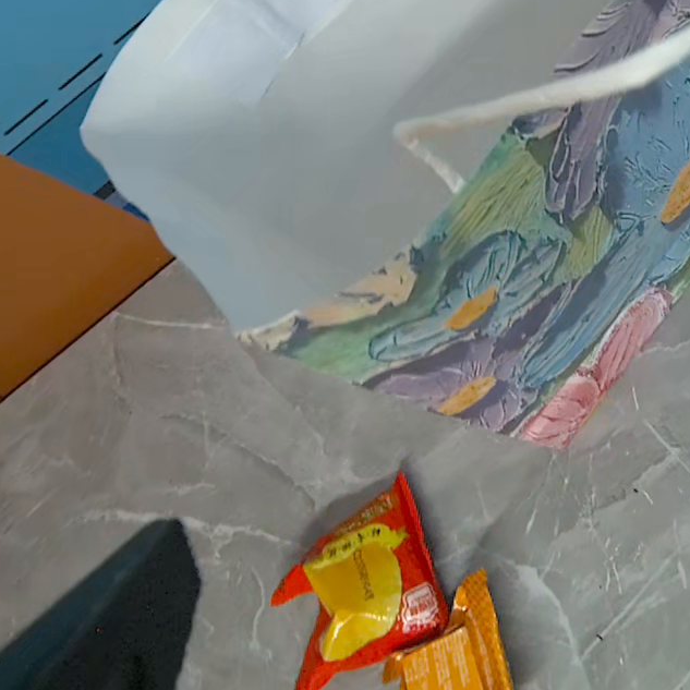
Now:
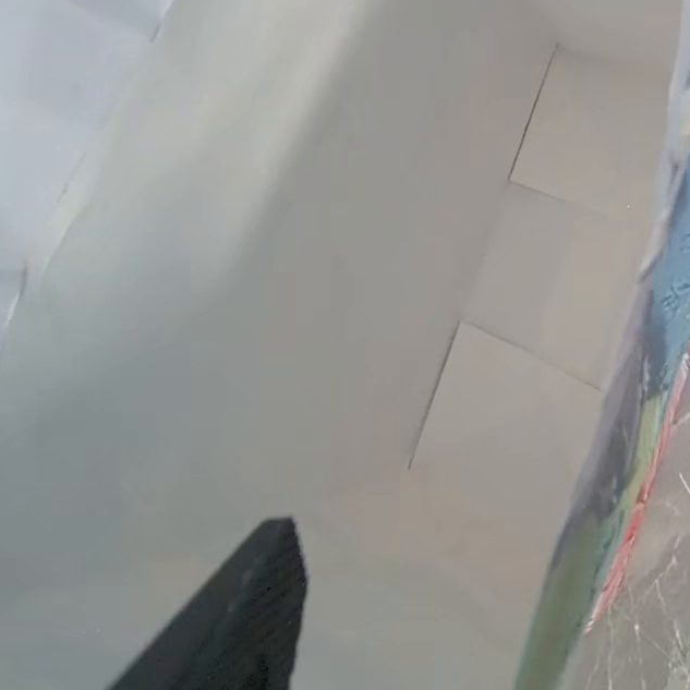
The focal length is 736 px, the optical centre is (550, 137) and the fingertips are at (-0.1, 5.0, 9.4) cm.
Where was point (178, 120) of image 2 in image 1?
out of view
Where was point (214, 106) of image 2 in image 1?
out of view
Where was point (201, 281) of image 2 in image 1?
[378, 91]
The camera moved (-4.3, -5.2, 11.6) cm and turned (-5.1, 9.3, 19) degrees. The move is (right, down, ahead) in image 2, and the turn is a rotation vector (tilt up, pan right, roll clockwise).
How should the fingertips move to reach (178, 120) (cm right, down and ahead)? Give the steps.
In image 1: out of view, so can't triangulate
Depth by eye ≈ 18.6 cm
Right of the camera = (x - centre x) * depth / focal length = (178 - 550) * 18.6 / 736 = -9.4 cm
Down from the camera = (y - centre y) * depth / focal length = (120 - 137) * 18.6 / 736 = -0.4 cm
Offset = (right, down, depth) - fingertips = (-9.4, -0.4, 18.6) - (-0.1, 5.0, 9.4) = (-9.3, -5.4, 9.2) cm
Between the fingers? no
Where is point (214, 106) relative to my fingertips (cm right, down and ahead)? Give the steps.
In image 1: out of view, so can't triangulate
Depth by eye ≈ 19.3 cm
Right of the camera = (x - centre x) * depth / focal length = (214 - 550) * 19.3 / 736 = -8.8 cm
Down from the camera = (y - centre y) * depth / focal length = (106 - 137) * 19.3 / 736 = -0.8 cm
Offset = (right, down, depth) - fingertips = (-8.8, -0.8, 19.3) - (-0.1, 5.0, 9.4) = (-8.7, -5.8, 9.9) cm
Between the fingers? no
